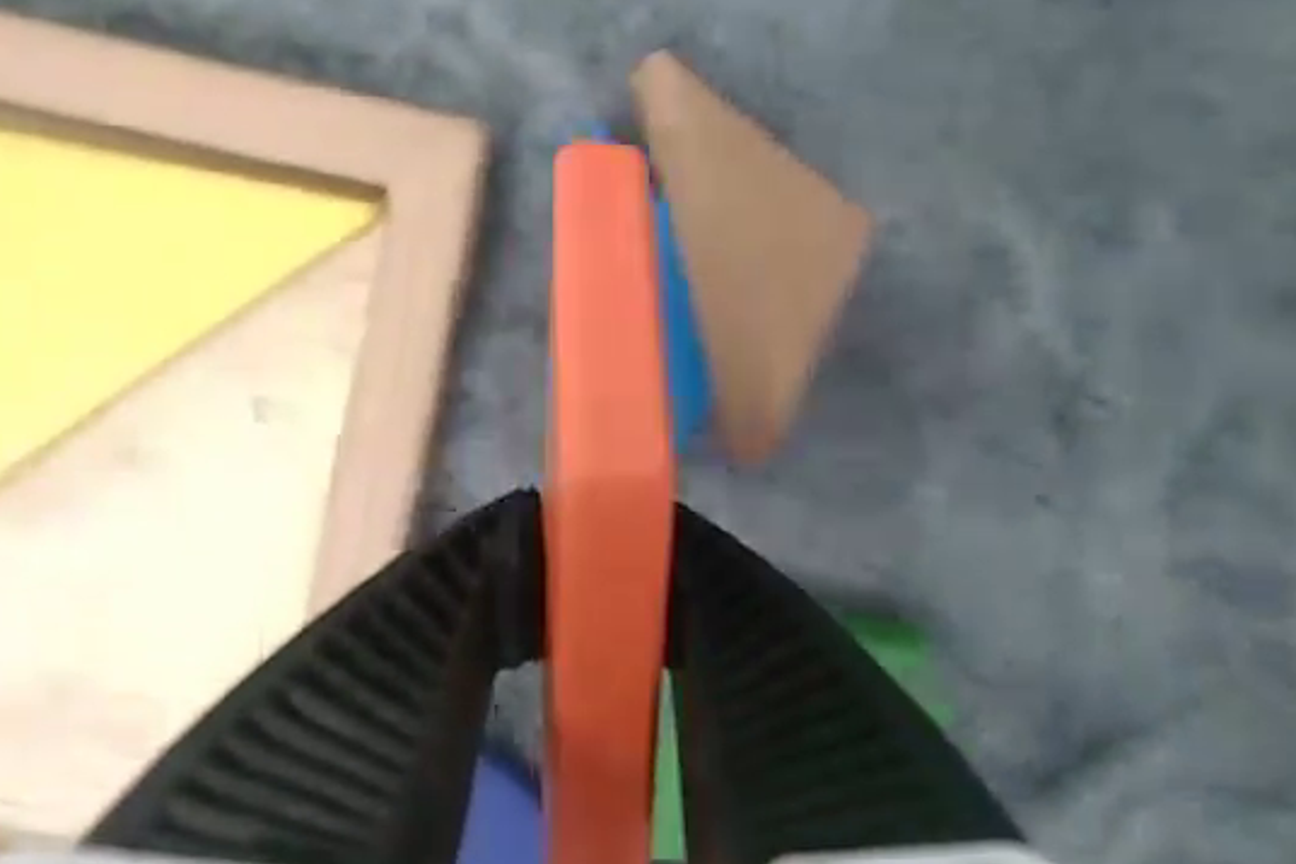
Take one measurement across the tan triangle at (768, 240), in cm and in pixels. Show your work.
True span ≈ 2.5 cm
Opposite edges: (683, 262), (870, 215)
Apparent span = √((870 − 683)² + (262 − 215)²) = 193 px
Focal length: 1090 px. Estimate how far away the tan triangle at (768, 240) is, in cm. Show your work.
Distance = focal length × true span ÷ apparent span = 1090 × 2.5 ÷ 193 = 14.1 cm
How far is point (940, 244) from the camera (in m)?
0.141
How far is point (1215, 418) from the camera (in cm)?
14.3
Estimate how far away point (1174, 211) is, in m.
0.139
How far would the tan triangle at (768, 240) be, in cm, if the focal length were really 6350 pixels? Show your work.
Distance = focal length × true span ÷ apparent span = 6350 × 2.5 ÷ 193 = 82.3 cm
